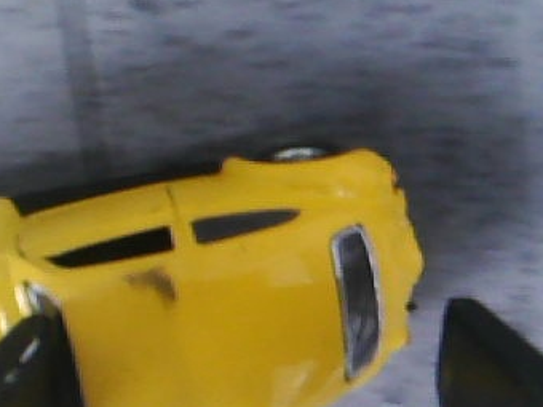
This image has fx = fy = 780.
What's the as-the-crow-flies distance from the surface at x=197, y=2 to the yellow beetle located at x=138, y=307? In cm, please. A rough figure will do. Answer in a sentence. The surface at x=197, y=2 and the yellow beetle located at x=138, y=307 are 6 centimetres apart.
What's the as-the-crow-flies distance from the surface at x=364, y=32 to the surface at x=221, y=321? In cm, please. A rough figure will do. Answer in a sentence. The surface at x=364, y=32 and the surface at x=221, y=321 are 7 centimetres apart.
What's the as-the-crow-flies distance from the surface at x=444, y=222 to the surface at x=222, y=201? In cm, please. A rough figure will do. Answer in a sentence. The surface at x=444, y=222 and the surface at x=222, y=201 are 7 centimetres apart.
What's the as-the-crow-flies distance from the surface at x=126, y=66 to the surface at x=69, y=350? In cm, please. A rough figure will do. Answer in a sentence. The surface at x=126, y=66 and the surface at x=69, y=350 are 6 centimetres apart.
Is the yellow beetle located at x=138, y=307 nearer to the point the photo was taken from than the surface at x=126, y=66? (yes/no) Yes.
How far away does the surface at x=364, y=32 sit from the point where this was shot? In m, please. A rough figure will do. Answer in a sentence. The camera sees the surface at x=364, y=32 at a depth of 0.16 metres.
